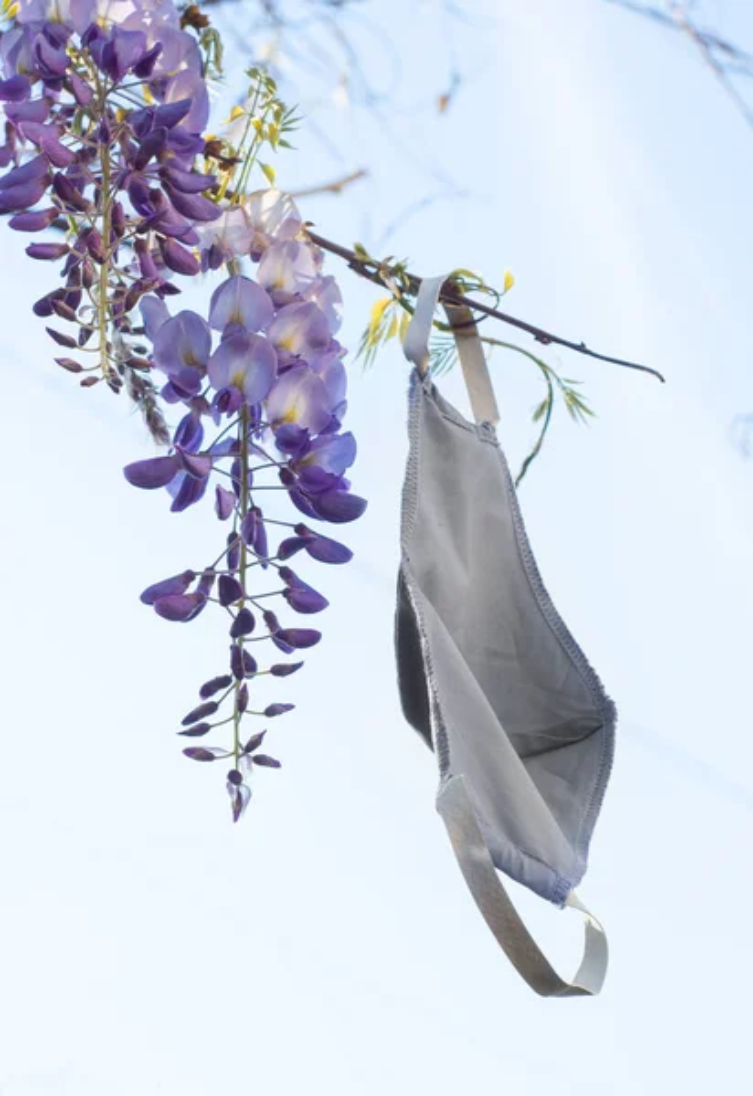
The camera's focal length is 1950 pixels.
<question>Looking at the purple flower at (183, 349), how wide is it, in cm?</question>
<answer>1.9</answer>
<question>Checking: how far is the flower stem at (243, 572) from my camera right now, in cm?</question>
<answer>63.4</answer>
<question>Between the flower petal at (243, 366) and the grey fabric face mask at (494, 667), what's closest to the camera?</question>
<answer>flower petal</answer>
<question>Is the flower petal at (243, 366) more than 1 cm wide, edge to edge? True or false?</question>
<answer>True.</answer>
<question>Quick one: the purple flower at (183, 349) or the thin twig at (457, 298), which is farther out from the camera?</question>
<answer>thin twig</answer>
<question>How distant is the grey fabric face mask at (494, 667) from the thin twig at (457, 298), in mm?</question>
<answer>150</answer>
